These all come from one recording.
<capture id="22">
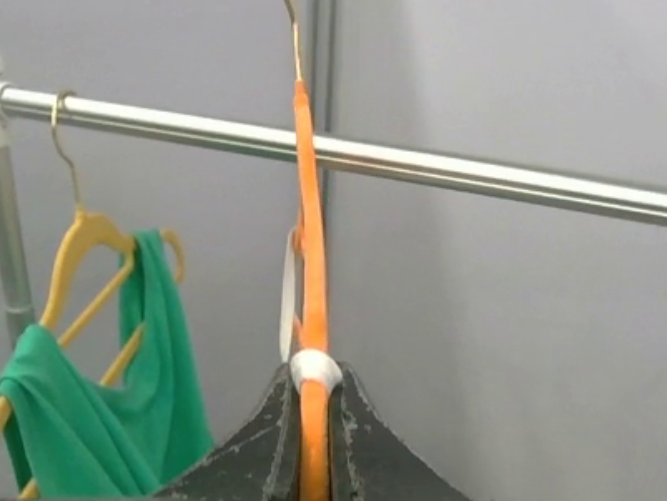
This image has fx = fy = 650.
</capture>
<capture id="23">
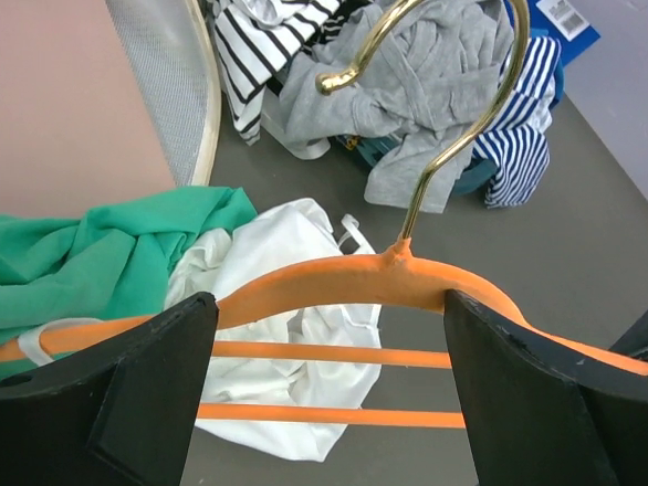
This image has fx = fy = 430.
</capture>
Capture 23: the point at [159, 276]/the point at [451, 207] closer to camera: point at [159, 276]
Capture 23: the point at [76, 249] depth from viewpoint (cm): 28
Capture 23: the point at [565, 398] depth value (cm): 7
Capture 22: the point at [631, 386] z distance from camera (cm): 62
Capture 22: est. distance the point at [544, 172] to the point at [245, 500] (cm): 29
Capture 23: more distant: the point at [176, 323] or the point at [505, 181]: point at [505, 181]
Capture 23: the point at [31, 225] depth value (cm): 29
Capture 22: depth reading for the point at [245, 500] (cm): 7
